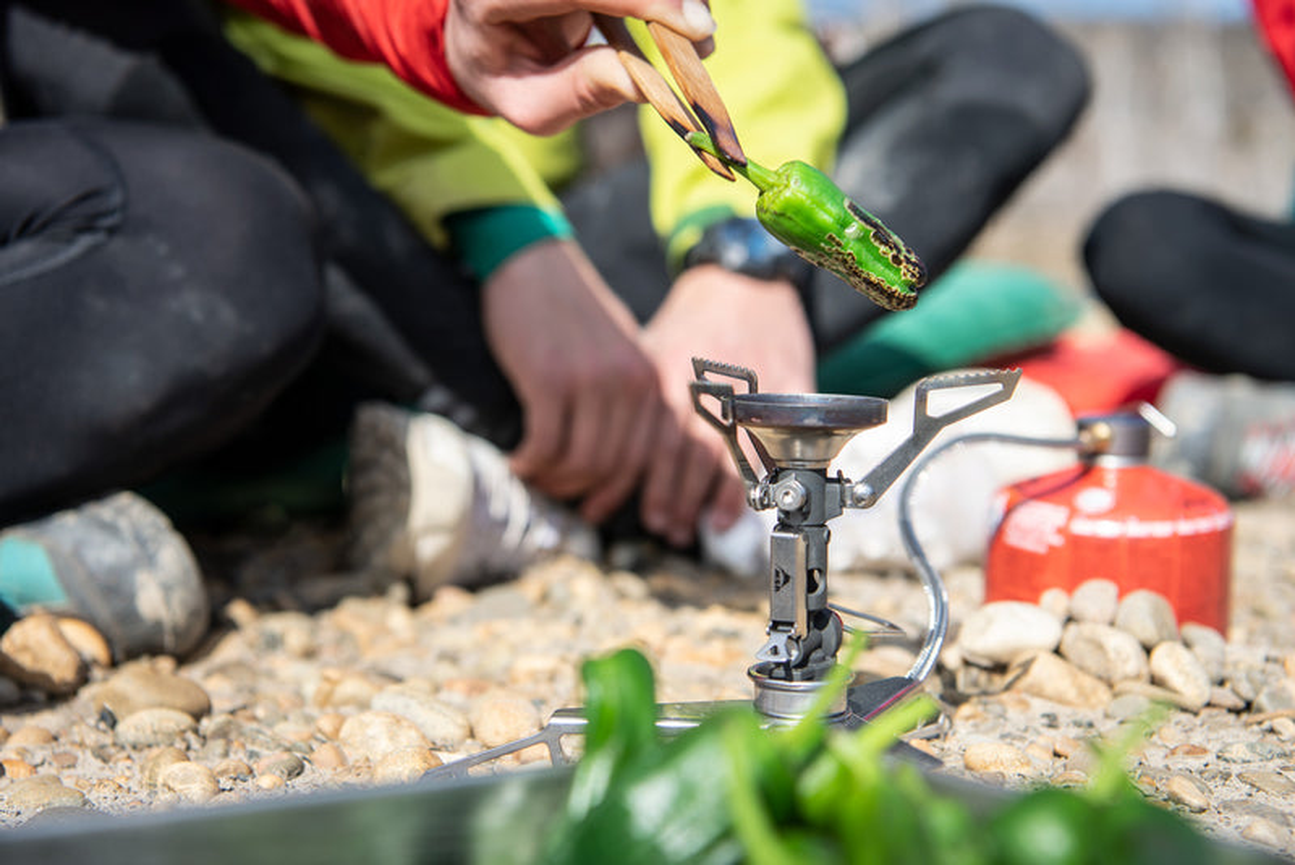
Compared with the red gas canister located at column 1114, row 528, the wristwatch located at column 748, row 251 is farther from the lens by 8 in.
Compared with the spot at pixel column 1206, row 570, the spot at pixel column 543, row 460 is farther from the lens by 7 in.
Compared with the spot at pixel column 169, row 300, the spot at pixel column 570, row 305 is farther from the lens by 6 in.
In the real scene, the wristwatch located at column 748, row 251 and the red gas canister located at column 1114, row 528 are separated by 12 in, point to point.
